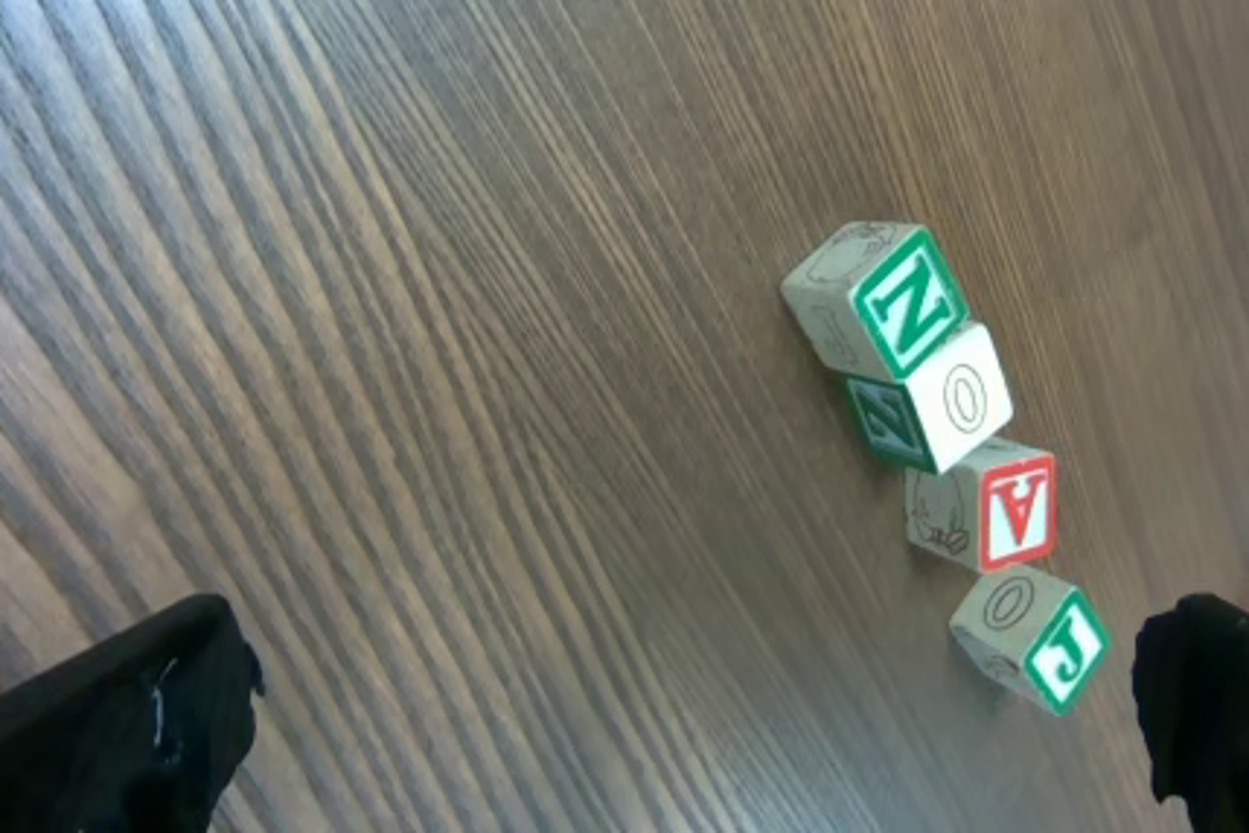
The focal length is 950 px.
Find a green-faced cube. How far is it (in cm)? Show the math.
Location: (930, 412)
Edge pixels: (863, 439), (1001, 376)
Size in the image = sqrt((1001 - 863)^2 + (439 - 376)^2) = 152 px
Actual size: about 4.1 cm
Depth = focal length * actual size / size in the image = 950 * 4.1 / 152 = 25.6 cm
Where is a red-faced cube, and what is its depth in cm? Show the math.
Location: (982, 508)
Edge pixels: (906, 505), (1055, 505)
Size in the image = 1055 - 906 = 149 px
Actual size: about 4.1 cm
Depth = focal length * actual size / size in the image = 950 * 4.1 / 149 = 26.1 cm
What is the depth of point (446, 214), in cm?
20.7
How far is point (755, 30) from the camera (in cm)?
24.0
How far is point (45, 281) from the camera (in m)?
0.173
